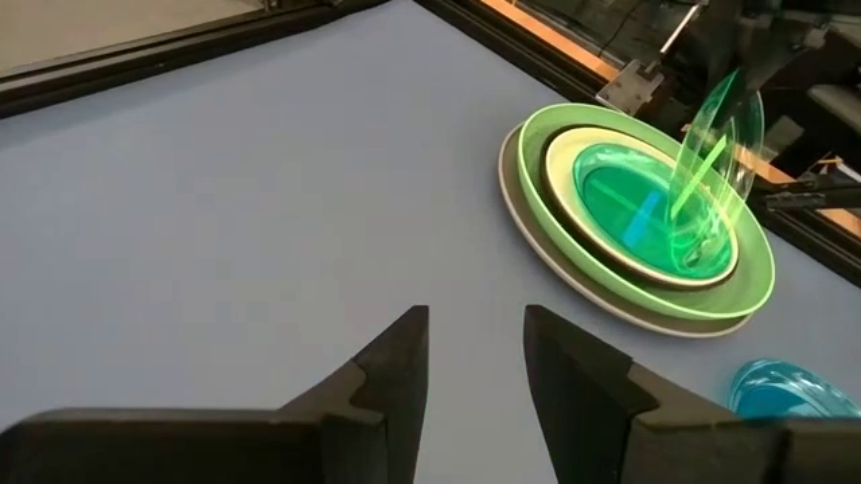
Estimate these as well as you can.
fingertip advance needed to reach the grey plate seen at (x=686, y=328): 0.193 m
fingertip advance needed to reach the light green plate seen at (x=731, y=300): 0.220 m
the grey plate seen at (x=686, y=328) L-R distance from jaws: 0.181 m to the right
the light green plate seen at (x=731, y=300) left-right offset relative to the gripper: 0.231 m to the right
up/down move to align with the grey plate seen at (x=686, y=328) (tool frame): 0.116 m down
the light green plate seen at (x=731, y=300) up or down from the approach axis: down
